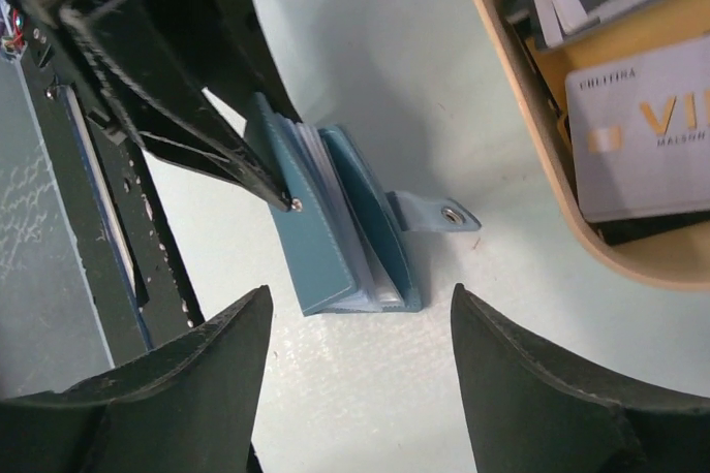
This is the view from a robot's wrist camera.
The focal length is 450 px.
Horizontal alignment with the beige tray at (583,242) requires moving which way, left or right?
Right
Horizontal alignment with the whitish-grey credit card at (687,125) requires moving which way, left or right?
Right
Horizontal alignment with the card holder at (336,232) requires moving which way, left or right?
Left
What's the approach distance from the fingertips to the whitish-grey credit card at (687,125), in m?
0.045 m
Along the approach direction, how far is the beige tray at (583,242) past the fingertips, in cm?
1.4 cm
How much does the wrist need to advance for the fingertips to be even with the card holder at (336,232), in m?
0.053 m
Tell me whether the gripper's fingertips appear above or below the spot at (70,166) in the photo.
Below
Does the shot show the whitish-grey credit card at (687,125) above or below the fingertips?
Above
